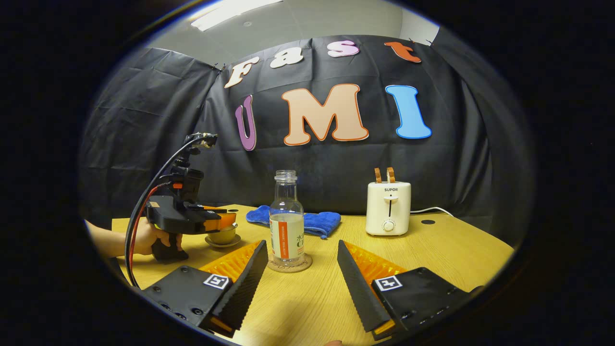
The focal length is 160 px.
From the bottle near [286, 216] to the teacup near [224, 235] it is 0.18 metres.
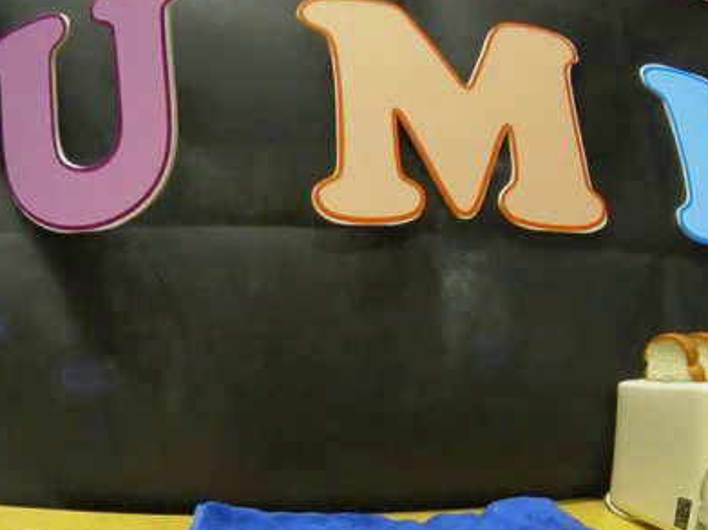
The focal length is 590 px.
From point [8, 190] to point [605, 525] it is 0.76 metres.
